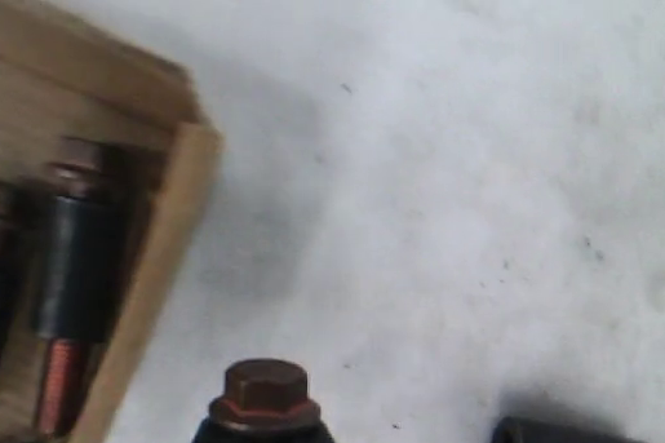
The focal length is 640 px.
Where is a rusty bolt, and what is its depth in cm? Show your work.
Pixel: (265, 401)
Edges: (264, 359), (264, 433)
Apparent span = 433 - 359 = 74 px
True span ≈ 1.4 cm
Depth = focal length * true span / apparent span = 640 * 1.4 / 74 = 12.1 cm
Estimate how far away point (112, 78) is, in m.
0.134
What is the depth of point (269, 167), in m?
0.158
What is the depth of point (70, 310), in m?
0.149
